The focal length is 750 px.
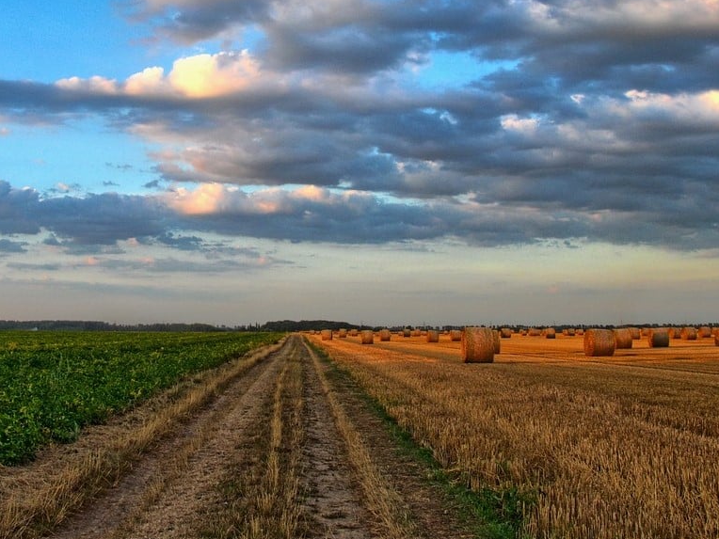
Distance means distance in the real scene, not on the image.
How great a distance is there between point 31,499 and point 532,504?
20.8 ft

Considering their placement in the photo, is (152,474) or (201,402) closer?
(152,474)

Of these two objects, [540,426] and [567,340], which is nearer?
[540,426]

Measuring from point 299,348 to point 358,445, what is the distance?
2241 inches

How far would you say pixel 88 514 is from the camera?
9.22 m

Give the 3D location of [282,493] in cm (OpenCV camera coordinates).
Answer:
(-105, 303, 1016)

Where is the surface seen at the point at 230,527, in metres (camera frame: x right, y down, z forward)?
(-1.46, 2.90, 8.39)

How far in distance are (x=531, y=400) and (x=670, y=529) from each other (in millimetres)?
12346

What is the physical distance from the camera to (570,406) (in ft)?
61.9

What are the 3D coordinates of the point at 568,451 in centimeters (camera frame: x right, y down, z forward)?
(329, 291, 1251)

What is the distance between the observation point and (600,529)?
8.23m

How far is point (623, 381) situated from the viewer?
26.6m

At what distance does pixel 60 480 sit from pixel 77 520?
1.68 metres

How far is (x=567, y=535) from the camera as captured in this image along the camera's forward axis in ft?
26.8

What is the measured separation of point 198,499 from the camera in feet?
32.5

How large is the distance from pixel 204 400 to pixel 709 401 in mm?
13488

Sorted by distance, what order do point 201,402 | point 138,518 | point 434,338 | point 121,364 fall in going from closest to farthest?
point 138,518 → point 201,402 → point 121,364 → point 434,338

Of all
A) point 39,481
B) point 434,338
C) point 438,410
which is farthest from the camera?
point 434,338

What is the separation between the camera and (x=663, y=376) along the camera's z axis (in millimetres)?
29171

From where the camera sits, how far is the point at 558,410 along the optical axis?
1804 centimetres

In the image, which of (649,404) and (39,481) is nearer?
(39,481)

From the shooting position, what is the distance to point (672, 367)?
35725 mm

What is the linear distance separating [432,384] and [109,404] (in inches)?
424
